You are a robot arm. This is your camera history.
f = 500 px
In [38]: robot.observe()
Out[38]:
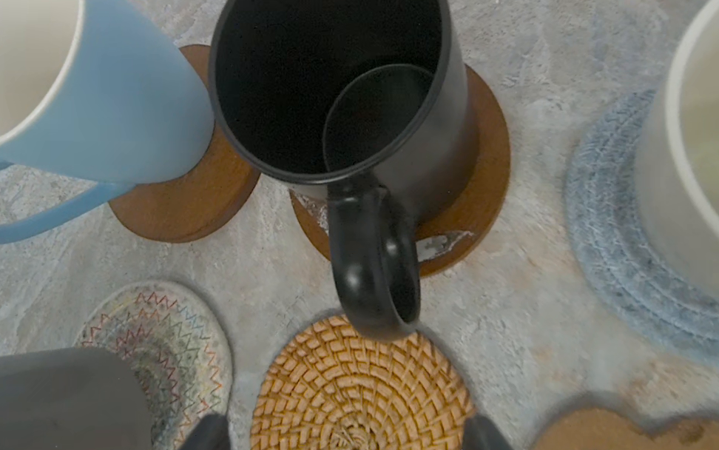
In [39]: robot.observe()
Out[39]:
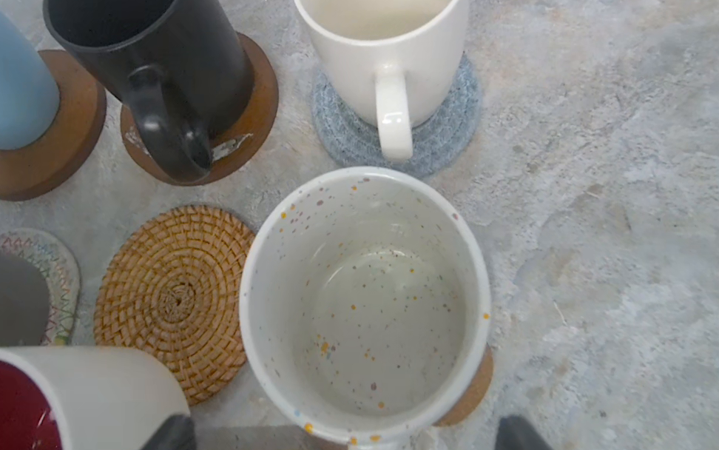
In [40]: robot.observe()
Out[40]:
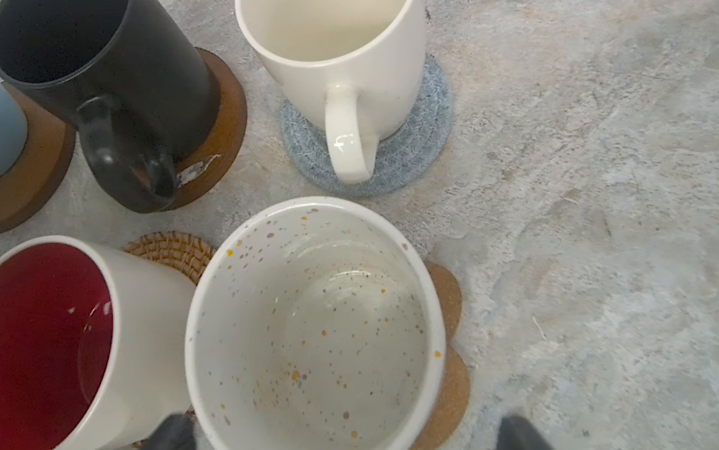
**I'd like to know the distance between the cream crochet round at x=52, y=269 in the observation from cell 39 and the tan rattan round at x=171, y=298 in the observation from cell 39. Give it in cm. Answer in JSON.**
{"estimate_cm": 8.3}

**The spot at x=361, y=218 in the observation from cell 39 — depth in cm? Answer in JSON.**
{"estimate_cm": 23.2}

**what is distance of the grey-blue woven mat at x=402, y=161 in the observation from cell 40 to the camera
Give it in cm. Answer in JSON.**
{"estimate_cm": 28.4}

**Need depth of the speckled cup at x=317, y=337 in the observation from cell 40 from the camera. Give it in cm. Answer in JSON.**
{"estimate_cm": 26.1}

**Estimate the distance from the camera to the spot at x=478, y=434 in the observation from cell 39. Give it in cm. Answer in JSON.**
{"estimate_cm": 25.8}

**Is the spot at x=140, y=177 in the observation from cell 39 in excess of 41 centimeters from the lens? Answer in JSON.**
{"estimate": false}

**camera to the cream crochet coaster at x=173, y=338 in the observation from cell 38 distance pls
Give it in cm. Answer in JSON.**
{"estimate_cm": 26.6}

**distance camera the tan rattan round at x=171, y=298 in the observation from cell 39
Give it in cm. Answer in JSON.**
{"estimate_cm": 29.5}

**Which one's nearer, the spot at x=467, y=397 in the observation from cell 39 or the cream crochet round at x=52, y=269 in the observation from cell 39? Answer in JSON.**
{"estimate": "spot at x=467, y=397 in the observation from cell 39"}

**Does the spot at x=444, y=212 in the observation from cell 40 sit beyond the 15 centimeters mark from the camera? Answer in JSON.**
{"estimate": true}

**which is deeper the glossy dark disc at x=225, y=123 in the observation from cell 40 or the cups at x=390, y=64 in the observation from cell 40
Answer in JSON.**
{"estimate": "glossy dark disc"}

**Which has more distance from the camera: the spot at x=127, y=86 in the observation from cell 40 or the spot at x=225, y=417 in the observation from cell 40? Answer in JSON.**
{"estimate": "spot at x=127, y=86 in the observation from cell 40"}

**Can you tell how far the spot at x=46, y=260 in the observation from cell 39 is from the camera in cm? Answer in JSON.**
{"estimate_cm": 31.1}

